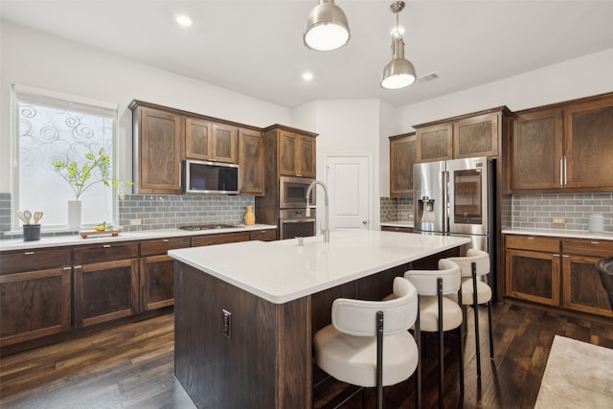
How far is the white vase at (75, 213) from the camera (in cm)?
301.6
